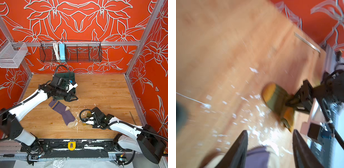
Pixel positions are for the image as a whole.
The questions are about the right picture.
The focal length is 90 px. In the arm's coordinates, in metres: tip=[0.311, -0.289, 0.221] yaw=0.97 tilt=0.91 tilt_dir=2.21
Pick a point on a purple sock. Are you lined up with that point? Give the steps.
Purple sock: pixel (257, 158)
Spot straight below the gripper: (240, 126)
Error right in the image ~ 0.052 m
Error up in the image ~ -0.076 m
Image right, in the arm's axes = (cos(yaw), sin(yaw)) = (cos(0.97), sin(0.97)) = (0.565, 0.825)
Image up, in the arm's axes = (-sin(yaw), cos(yaw)) = (-0.825, 0.565)
Move = error right * image right + error up * image up = 0.052 * (0.565, 0.825) + (-0.076) * (-0.825, 0.565) = (0.092, 0.000) m
Goal = tip + move = (0.311, -0.289) + (0.092, 0.000) = (0.403, -0.289) m
Length of the move = sqrt(0.092**2 + 0.000**2) = 0.092 m
Lined up (within 0.02 m)? 0.092 >= 0.02, so no
